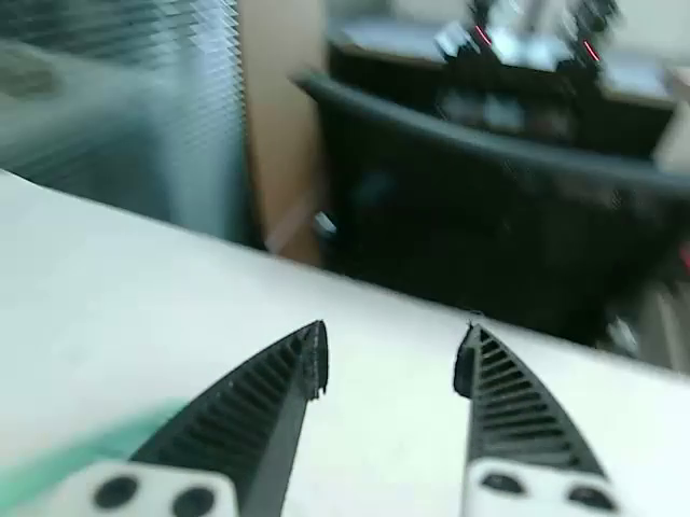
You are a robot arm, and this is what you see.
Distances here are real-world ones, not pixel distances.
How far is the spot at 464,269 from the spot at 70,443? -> 45.5 cm
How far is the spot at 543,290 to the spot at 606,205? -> 16.6 cm
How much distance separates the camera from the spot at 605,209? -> 46.0 cm
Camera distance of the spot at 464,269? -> 62.3 cm
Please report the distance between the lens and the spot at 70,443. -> 37.4 cm
